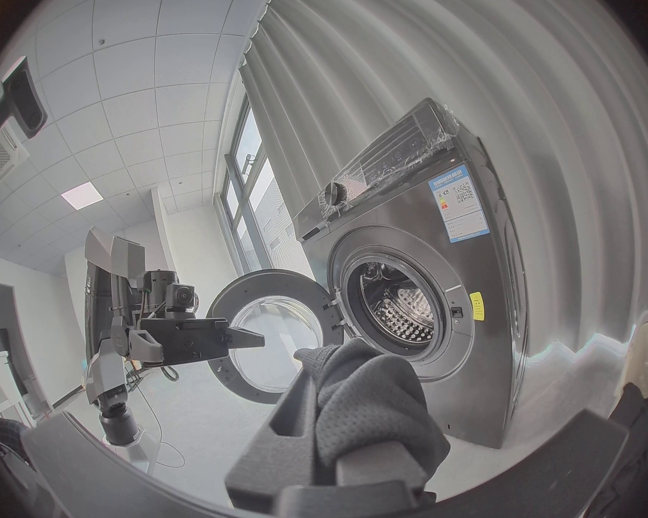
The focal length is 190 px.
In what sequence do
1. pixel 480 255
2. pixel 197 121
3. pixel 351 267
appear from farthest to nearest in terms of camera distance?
1. pixel 197 121
2. pixel 351 267
3. pixel 480 255

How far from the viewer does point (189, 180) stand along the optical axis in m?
2.811

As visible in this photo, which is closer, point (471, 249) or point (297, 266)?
point (471, 249)

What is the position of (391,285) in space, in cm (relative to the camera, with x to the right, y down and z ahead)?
(30.3, 11.9, 81.8)

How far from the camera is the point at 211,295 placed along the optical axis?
3392 millimetres

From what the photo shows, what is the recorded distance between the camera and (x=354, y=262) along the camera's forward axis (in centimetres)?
51.0

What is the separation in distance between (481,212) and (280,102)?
4.650ft

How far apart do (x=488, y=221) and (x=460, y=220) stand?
0.044 meters

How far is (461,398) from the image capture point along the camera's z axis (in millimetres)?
321

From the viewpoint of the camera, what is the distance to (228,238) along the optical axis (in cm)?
370.2

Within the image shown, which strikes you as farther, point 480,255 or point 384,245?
point 384,245

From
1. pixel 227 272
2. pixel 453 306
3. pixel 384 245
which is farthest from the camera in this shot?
pixel 227 272

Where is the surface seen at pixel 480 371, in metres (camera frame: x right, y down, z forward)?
(0.318, 0.226, 0.277)

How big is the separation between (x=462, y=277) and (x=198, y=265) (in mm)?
4161

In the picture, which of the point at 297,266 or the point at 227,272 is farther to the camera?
the point at 227,272

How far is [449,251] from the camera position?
289 mm

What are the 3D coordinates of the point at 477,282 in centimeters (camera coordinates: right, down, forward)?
(25.6, 3.7, 26.0)

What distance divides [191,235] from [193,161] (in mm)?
1611

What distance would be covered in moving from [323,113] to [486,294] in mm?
1128

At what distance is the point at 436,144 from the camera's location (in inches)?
9.27

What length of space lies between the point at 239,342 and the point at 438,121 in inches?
16.83

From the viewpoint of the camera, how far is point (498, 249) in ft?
0.729

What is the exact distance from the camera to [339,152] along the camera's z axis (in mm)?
921
